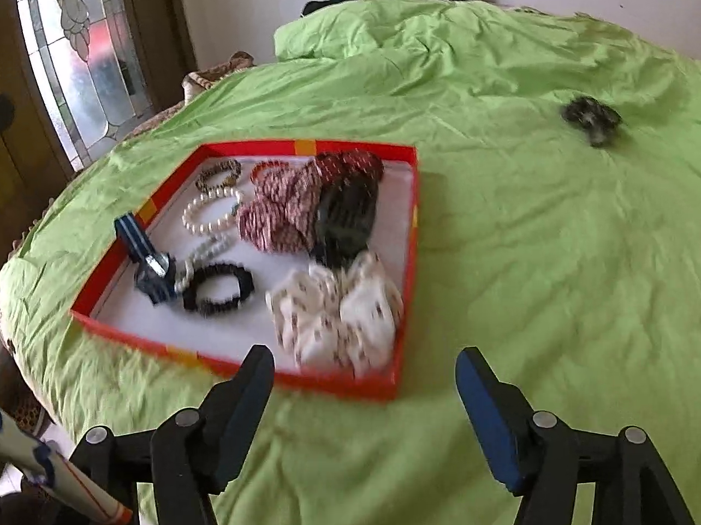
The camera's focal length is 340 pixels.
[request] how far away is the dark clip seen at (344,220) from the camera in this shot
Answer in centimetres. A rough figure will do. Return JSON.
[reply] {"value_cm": 23}
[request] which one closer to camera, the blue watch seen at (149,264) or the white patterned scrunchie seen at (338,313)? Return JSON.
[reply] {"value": "white patterned scrunchie"}
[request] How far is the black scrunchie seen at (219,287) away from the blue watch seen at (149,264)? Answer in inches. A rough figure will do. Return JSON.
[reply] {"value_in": 3}
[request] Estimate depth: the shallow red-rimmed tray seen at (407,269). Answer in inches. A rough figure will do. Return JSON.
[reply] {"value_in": 9}
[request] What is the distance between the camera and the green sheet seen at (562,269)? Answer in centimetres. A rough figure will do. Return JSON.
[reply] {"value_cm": 24}
